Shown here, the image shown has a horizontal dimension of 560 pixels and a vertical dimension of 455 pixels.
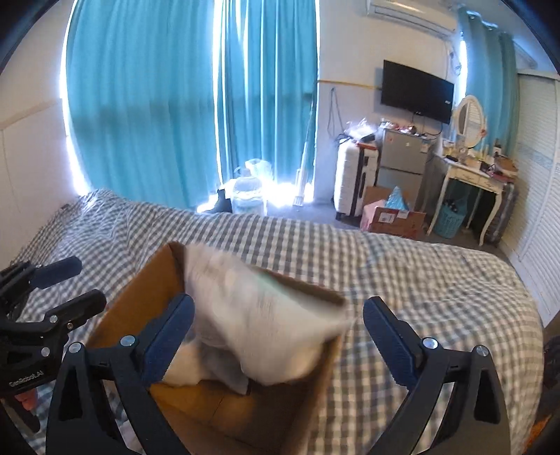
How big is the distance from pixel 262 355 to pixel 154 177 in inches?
56.47

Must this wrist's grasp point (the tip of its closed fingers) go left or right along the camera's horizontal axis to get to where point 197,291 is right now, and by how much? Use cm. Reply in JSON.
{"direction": "left", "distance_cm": 7.5}

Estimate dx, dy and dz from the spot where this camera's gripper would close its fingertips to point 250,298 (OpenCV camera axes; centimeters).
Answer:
(-2.5, 1.5, 4.2)

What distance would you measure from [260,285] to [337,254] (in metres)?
0.241

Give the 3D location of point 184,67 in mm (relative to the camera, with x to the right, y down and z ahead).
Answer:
(-708, -1263, 1145)

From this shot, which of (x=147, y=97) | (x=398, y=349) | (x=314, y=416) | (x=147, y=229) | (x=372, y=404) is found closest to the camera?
(x=398, y=349)

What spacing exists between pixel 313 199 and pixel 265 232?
1.775 metres

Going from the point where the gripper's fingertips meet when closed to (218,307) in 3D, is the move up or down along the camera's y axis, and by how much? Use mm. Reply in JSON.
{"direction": "down", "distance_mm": 24}

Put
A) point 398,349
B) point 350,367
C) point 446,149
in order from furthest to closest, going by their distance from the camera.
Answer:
point 446,149 → point 350,367 → point 398,349

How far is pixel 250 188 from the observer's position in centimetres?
156.6

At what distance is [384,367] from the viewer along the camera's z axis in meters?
0.213

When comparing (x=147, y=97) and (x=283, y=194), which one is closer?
(x=147, y=97)

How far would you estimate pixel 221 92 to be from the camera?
1714mm

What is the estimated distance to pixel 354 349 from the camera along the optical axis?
25.3 cm

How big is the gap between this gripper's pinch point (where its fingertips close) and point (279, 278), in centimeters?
8.7

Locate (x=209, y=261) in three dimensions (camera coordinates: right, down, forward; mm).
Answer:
(-65, 25, 195)

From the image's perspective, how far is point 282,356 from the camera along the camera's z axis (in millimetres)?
153

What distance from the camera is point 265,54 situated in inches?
58.79

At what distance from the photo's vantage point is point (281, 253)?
0.392 m

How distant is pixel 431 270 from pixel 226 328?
0.388 meters

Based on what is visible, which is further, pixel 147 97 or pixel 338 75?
pixel 338 75

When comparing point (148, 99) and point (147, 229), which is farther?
point (148, 99)

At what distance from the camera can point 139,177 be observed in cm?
110.4

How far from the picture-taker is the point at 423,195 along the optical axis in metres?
1.685

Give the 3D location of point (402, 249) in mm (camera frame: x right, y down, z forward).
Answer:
(255, 29, 395)

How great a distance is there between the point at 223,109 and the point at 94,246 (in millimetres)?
1931

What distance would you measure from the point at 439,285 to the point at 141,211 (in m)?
0.700
